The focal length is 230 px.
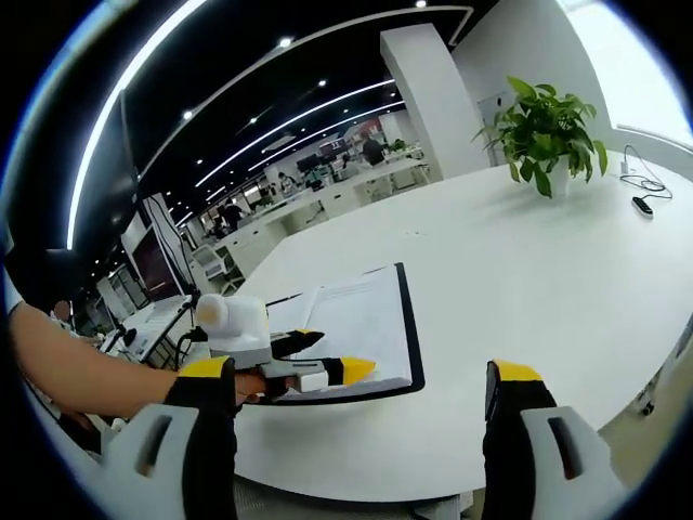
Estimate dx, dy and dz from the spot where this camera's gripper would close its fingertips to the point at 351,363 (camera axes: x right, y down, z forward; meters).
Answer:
(-0.009, 0.056, 0.129)

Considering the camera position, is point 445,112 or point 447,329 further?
point 445,112

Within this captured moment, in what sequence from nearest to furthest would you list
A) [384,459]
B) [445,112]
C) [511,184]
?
[384,459] → [511,184] → [445,112]

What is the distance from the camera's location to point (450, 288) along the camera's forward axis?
0.370m

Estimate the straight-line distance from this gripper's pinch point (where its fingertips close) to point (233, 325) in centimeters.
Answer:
13.3

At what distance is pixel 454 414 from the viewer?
0.189 m

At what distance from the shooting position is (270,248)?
2.671 metres

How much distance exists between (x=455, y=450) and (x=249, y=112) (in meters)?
4.928

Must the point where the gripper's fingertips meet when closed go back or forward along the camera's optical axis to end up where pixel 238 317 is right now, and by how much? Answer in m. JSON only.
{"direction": "forward", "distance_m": 0.066}

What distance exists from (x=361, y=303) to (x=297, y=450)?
0.920 ft

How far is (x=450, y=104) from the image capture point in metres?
2.101

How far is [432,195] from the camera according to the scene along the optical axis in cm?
90.4

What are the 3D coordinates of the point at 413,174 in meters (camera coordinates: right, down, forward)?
(1.246, -1.951, 4.590)

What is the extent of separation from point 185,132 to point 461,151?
4.344 metres

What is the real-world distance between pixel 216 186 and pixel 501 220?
20.887 ft

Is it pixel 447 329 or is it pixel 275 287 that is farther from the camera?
pixel 275 287

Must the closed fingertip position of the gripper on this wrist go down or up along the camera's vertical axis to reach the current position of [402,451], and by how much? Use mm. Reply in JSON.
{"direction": "down", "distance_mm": 131}

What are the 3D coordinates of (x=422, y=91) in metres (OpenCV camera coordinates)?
(0.800, -2.065, 2.063)

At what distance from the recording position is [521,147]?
1.531ft

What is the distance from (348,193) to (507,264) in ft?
7.417

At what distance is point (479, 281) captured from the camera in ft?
1.161

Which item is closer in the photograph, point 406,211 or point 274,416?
point 274,416

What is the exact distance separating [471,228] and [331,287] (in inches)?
14.87

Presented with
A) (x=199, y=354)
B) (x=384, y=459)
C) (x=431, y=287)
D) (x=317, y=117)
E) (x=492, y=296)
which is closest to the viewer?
(x=384, y=459)

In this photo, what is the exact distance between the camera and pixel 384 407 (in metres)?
0.232

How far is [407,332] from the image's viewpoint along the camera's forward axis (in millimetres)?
326

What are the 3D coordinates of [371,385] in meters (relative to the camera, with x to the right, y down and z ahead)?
(0.020, 0.150, 0.257)
